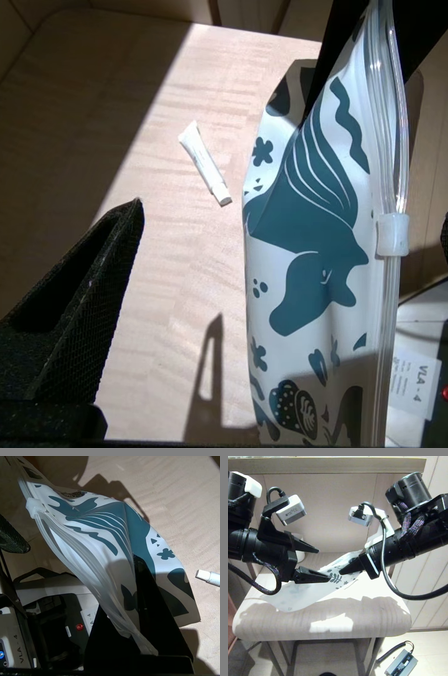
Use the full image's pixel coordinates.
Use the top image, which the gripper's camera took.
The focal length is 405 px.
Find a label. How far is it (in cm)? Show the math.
Location: (418, 379)
Edge pixels: (408, 413), (419, 353)
Size in the image = sqrt((419 - 408)^2 + (413 - 353)^2) = 61 px
Actual size ≈ 10.2 cm
Distance = focal length * actual size / size in the image = 405 * 10.2 / 61 = 67.7 cm
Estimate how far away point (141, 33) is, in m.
0.374
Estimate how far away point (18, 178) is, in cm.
32.3
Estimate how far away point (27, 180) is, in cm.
32.2
